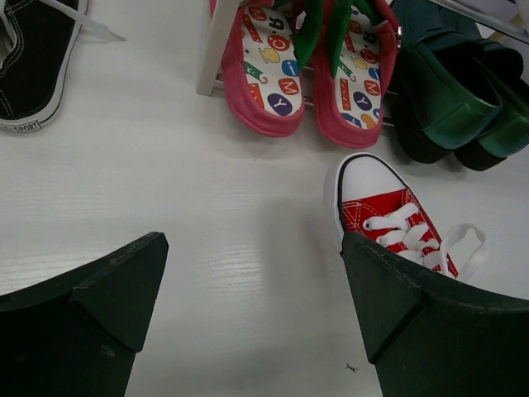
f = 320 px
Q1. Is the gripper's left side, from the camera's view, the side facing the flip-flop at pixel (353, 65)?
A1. No

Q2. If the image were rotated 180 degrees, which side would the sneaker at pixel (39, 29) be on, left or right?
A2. Right

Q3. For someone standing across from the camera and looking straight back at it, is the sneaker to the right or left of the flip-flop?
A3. Right

